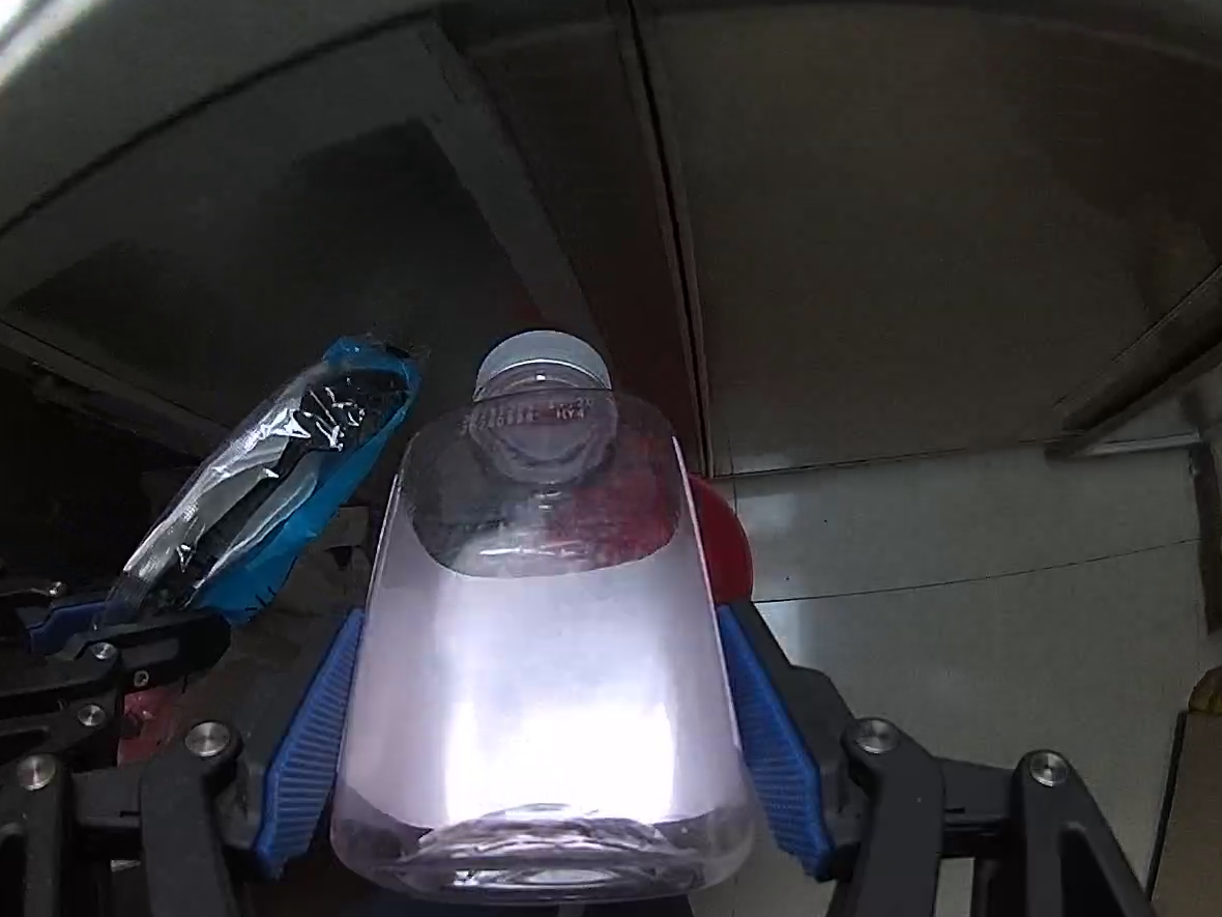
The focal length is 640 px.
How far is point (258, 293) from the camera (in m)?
0.259
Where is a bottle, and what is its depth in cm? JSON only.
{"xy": [541, 739], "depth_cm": 8.3}
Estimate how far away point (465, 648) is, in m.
0.094
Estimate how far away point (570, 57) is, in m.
0.145
